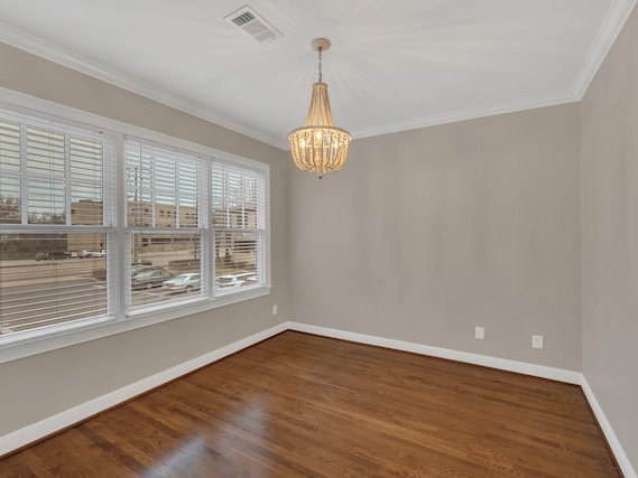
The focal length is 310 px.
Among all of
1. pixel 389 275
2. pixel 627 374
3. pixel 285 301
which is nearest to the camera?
pixel 627 374

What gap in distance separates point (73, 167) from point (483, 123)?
3.70 meters

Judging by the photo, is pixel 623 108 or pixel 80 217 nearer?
pixel 623 108

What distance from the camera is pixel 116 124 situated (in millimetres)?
2592

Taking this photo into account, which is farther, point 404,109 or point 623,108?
point 404,109

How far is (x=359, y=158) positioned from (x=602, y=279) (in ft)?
8.80

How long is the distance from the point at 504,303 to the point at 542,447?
1367 mm

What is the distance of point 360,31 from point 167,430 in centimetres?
306

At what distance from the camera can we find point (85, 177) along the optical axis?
8.04 ft

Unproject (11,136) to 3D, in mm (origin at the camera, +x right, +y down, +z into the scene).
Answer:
(-2016, -679, 2113)

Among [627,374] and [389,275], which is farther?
[389,275]

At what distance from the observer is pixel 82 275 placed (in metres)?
2.45

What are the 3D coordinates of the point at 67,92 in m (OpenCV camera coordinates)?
(-1.84, -1.08, 2.34)

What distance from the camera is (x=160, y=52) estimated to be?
2288mm

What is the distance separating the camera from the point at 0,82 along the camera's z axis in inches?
80.4

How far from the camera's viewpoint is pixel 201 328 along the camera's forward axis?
329 cm

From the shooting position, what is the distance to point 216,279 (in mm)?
3515

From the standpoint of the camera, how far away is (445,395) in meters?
2.63

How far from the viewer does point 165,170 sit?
9.84ft

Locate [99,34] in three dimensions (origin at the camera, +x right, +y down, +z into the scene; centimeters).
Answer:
(-145, -136, 210)

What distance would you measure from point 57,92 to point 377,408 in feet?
11.1

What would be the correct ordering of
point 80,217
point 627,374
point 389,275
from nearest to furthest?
1. point 627,374
2. point 80,217
3. point 389,275

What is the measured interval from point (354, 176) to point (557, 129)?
2130 millimetres
